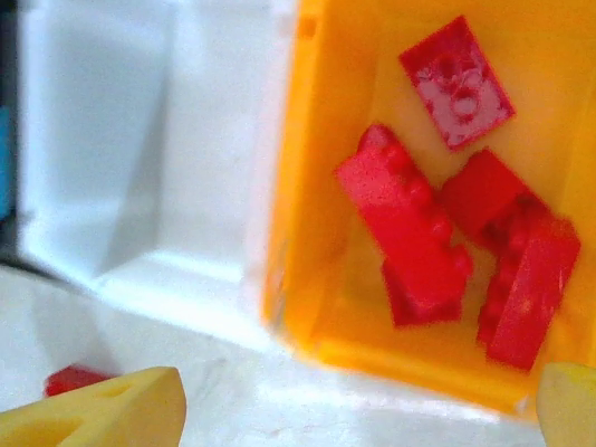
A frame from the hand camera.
(1) The red lego located at (x=448, y=67) should sit in the middle of the final image. Trimming is not allowed, only adding canvas: which side, left or right?
Solution: right
(2) If the robot grabbed at the view's centre and missed the yellow bin located at (x=594, y=41), on which side of the yellow bin located at (x=594, y=41) did that attempt land, right or left?
Solution: left
